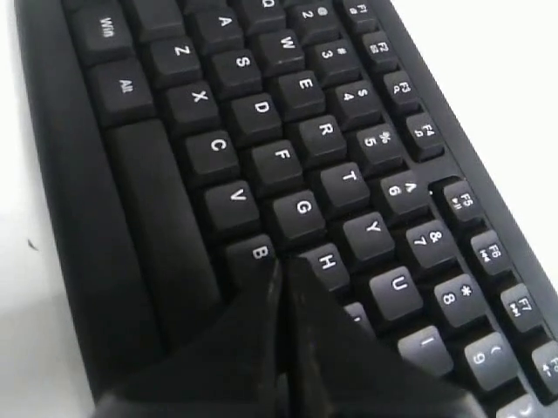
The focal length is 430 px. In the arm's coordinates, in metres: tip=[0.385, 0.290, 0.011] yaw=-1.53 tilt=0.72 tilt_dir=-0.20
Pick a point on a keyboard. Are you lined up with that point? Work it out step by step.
Keyboard: pixel (220, 137)
Where the gripper would land, going straight down: (280, 313)
Gap right in the picture: about -0.021 m
Gap up in the picture: about 0.055 m
Picture right, in the arm's axes = (cos(yaw), sin(yaw)) = (cos(-1.53), sin(-1.53)) = (0.041, -0.999)
Picture up, in the arm's axes = (-sin(yaw), cos(yaw)) = (0.999, 0.041)
Move = gap right * picture right + gap up * picture up = -0.021 * (0.041, -0.999) + 0.055 * (0.999, 0.041) = (0.054, 0.023) m
New position = tip + move = (0.385, 0.290) + (0.054, 0.023) = (0.439, 0.313) m
Distance to move = sqrt(0.054^2 + 0.023^2) = 0.059 m
Lined up (within 0.02 m)? 0.059 >= 0.02, so no
